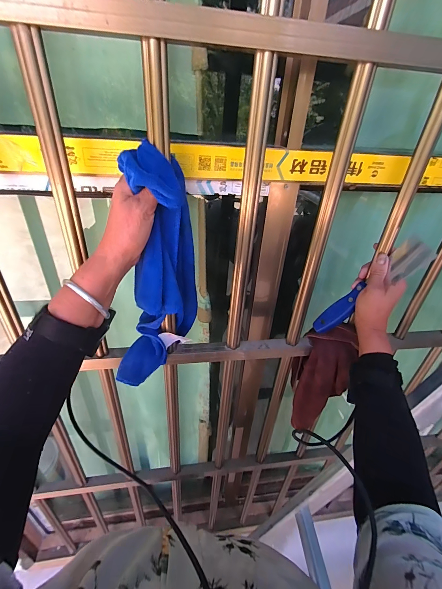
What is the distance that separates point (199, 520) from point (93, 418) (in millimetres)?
558

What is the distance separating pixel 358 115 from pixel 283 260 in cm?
23.2

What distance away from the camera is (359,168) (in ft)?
1.391

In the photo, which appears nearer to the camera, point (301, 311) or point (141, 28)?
point (141, 28)

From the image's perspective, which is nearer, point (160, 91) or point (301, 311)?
point (160, 91)

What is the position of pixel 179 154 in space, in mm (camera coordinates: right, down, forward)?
(-56, -190, 376)

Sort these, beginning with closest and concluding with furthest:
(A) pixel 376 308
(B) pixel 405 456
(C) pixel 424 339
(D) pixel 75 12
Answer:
(D) pixel 75 12, (B) pixel 405 456, (A) pixel 376 308, (C) pixel 424 339

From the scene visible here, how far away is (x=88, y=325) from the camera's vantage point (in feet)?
1.023

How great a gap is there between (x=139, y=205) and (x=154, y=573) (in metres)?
0.353

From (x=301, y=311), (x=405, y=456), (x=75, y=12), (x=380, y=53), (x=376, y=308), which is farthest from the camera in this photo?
(x=301, y=311)

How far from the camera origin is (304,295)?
46.6cm

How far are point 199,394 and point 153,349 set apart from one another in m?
0.480

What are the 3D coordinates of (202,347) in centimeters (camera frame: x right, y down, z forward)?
(-3.3, 9.7, 50.2)

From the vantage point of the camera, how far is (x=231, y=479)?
1.057 meters

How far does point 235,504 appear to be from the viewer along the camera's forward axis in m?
1.039

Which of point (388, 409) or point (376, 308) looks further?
point (376, 308)

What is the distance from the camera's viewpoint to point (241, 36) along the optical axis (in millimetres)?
276

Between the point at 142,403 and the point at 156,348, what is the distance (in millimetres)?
485

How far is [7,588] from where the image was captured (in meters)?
0.198

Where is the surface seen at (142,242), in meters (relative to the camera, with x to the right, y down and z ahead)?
(-0.090, -0.060, 0.320)

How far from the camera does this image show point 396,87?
1.628 feet

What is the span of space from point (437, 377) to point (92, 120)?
677 millimetres

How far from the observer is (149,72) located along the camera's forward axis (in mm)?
280
